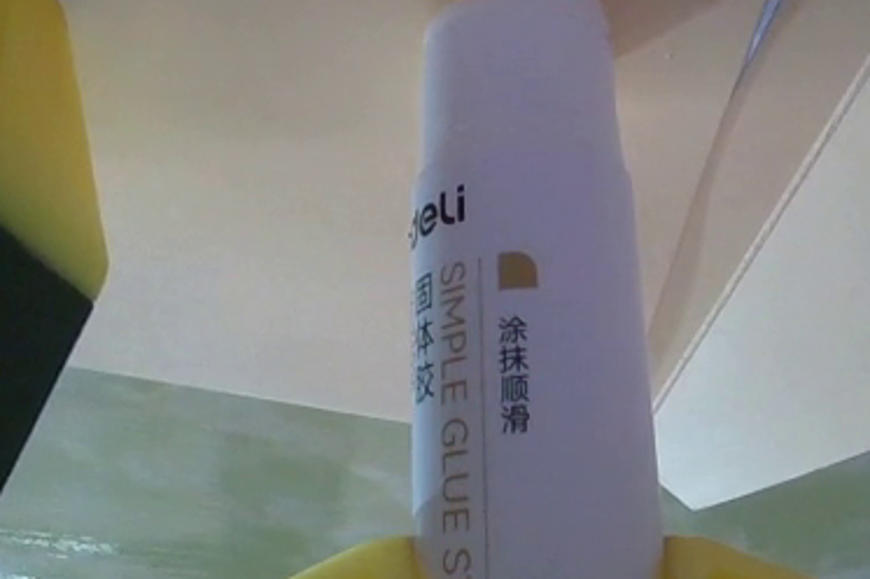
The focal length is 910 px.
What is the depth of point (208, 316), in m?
0.153
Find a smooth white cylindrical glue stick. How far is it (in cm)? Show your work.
Location: (532, 430)
Endpoints: (413, 365), (644, 359)
Apparent size = √((644 − 413)² + (365 − 359)²) = 231 px
True size ≈ 2.3 cm
Distance from the camera = focal length × true size ÷ apparent size = 910 × 2.3 ÷ 231 = 9.1 cm
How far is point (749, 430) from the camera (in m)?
0.178
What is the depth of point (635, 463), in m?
0.088
